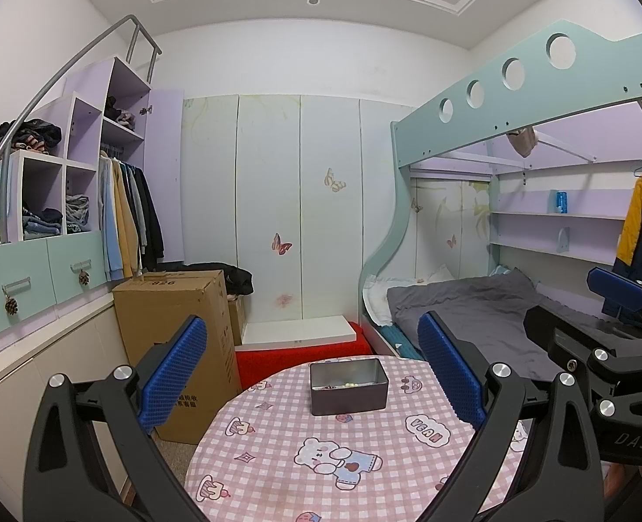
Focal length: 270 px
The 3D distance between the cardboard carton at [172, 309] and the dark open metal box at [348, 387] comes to 2.4 ft.
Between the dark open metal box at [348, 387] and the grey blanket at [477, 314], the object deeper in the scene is the grey blanket.
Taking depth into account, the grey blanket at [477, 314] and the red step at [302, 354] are 3.1 ft apart.
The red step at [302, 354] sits 4.5 ft from the camera.
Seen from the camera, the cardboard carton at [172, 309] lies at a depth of 2.9 ft.
